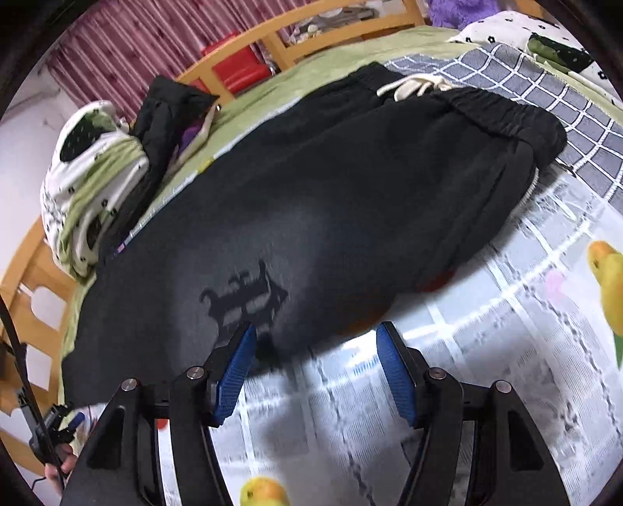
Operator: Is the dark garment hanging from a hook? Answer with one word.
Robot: No
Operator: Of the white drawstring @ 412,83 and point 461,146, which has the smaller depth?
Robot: point 461,146
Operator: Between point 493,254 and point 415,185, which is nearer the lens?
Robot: point 493,254
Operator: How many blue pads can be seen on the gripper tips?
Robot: There are two blue pads on the gripper tips.
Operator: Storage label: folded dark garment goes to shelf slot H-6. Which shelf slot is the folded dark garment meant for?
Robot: Shelf slot H-6
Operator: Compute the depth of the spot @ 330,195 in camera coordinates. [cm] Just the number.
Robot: 16.0
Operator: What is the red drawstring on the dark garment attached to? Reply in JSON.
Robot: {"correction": "the drawstring is white, not red", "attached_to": "the waistband"}
